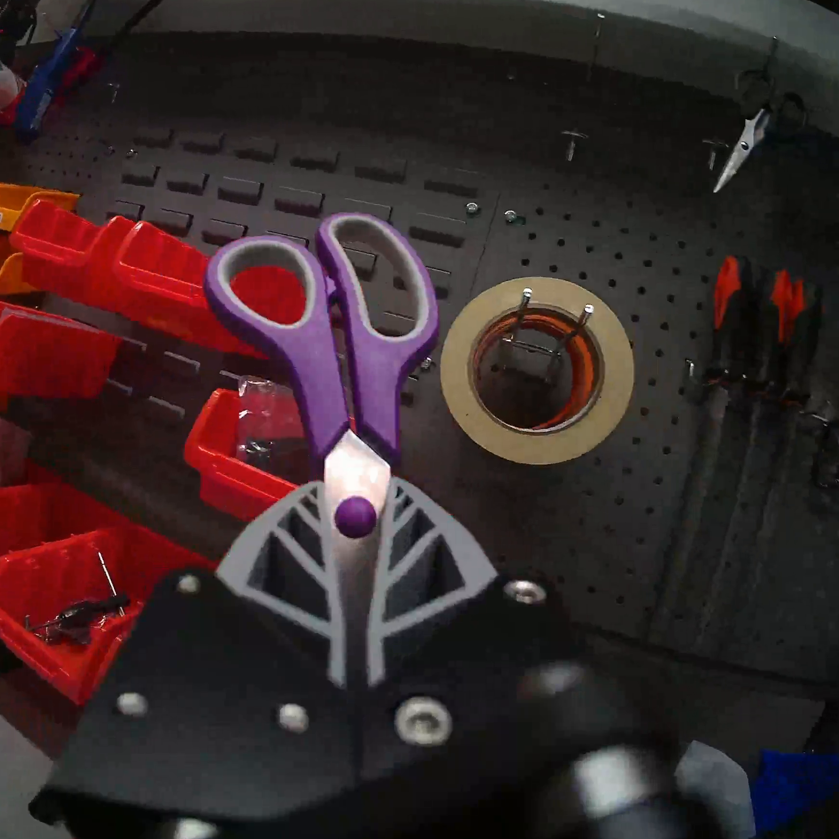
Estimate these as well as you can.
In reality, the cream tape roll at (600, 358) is 116 mm wide.
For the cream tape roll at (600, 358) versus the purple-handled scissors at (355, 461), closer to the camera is the purple-handled scissors.
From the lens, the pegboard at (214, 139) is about 515 mm away.
